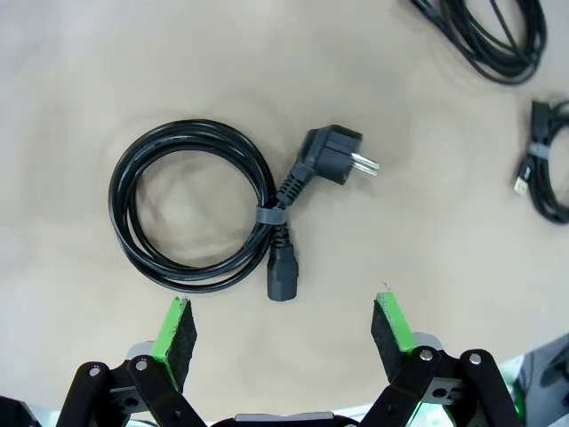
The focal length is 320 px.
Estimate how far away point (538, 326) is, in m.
0.29
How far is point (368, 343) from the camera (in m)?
0.28
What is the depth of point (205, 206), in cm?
23.6
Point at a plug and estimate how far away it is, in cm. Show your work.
Position in the image: (329, 155)
Opposite edges: (310, 131), (327, 179)
Span in the image = sqrt((327 - 310)^2 + (179 - 131)^2) = 51 px
Actual span ≈ 3.3 cm
Depth = focal length * actual span / span in the image = 320 * 3.3 / 51 = 20.7 cm
